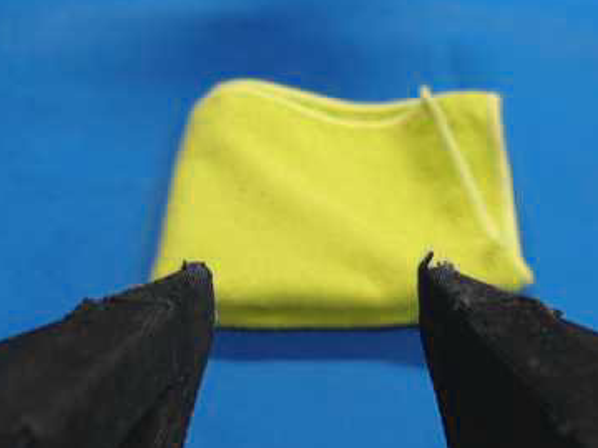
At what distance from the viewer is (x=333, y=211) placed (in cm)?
46.8

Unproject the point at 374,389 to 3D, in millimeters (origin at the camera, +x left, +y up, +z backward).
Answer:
(-30, -66, -418)

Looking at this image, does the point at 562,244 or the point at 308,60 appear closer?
the point at 562,244

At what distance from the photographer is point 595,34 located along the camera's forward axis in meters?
0.640

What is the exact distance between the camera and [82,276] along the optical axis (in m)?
0.468

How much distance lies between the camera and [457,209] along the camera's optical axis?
46.8 centimetres

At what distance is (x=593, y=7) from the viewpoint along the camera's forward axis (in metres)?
0.665

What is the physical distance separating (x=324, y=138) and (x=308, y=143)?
0.010 m

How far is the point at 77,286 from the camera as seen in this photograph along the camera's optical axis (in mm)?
463

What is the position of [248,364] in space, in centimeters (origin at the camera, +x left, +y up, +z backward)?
(2.1, -5.7, -43.0)

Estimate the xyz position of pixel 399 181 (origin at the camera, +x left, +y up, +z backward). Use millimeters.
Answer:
(-47, 20, -490)

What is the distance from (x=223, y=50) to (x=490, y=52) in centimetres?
15.7

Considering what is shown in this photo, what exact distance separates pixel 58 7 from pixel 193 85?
131mm

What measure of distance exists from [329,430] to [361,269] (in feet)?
0.237

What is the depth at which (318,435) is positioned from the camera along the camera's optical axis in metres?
0.401

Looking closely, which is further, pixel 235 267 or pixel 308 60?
pixel 308 60

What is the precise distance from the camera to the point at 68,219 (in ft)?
1.641

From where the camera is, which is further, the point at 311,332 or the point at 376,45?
the point at 376,45

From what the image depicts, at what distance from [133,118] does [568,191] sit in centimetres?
23.0

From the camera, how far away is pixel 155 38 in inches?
25.04
